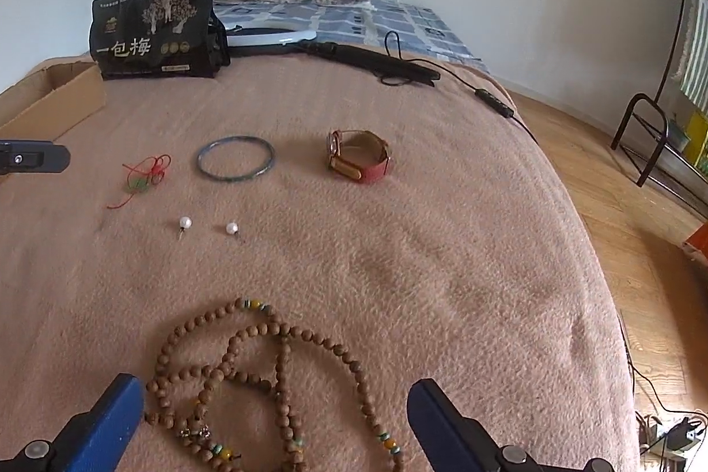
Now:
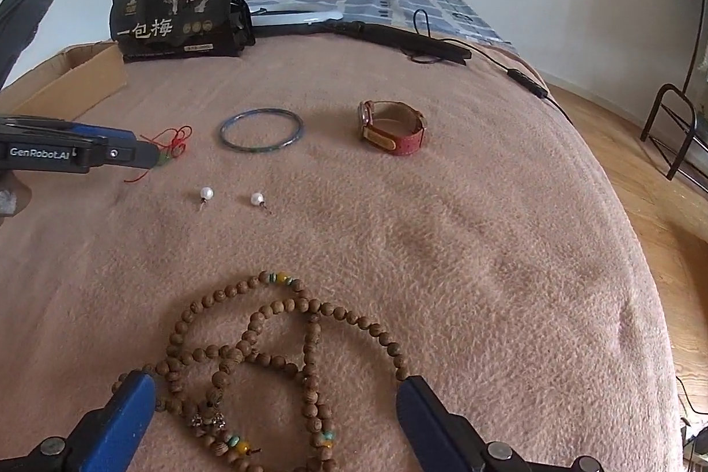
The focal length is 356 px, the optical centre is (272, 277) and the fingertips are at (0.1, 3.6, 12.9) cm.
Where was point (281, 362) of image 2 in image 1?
[256, 379]
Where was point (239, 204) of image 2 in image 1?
[215, 233]
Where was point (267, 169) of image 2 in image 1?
[241, 199]
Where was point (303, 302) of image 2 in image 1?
[274, 326]
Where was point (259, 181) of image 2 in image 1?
[233, 210]
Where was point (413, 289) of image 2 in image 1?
[373, 312]
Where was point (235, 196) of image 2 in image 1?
[211, 225]
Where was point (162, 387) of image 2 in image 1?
[152, 403]
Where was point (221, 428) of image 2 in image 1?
[206, 438]
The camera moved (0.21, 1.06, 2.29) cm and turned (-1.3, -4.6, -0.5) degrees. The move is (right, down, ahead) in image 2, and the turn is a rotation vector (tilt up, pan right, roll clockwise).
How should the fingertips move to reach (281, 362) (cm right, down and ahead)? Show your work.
In image 1: (256, 379)
Lens distortion: small
Corrected for the turn = (256, 379) rotated by (1.3, 4.6, 0.5) degrees = (284, 370)
Disparity in y = 370 - 362 = 8 px, too small to triangulate
Estimated depth ≈ 16.0 cm
Right of the camera = (x - centre x) × depth / focal length = (281 - 272) × 16.0 / 356 = 0.4 cm
Down from the camera = (y - centre y) × depth / focal length = (362 - 277) × 16.0 / 356 = 3.8 cm
From the fingertips = (right, down, depth) - fingertips = (0.4, 3.8, 16.0) - (0.1, 3.6, 12.9) = (0.3, 0.2, 3.1) cm
Between the fingers? no
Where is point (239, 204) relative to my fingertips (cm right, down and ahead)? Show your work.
In image 1: (215, 233)
Lens distortion: small
Corrected for the turn = (215, 233) rotated by (1.3, 4.6, 0.5) degrees = (244, 225)
Disparity in y = 225 - 204 = 21 px
Pixels from centre = 225 - 277 = -52 px
Depth = (focal length × move down - pixels from centre × move ahead) / disparity = (356 × 1.06 - (-52) × 2.29) / 21 = (377.36 - (-119.08)) / 21 = 496.44 / 21 = 23.6 cm
Right of the camera = (x - centre x) × depth / focal length = (239 - 272) × 23.6 / 356 = -2.2 cm
Down from the camera = (y - centre y) × depth / focal length = (204 - 277) × 23.6 / 356 = -4.8 cm
From the fingertips = (right, down, depth) - fingertips = (-2.2, -4.8, 23.6) - (0.1, 3.6, 12.9) = (-2.3, -8.4, 10.7) cm
Between the fingers? no
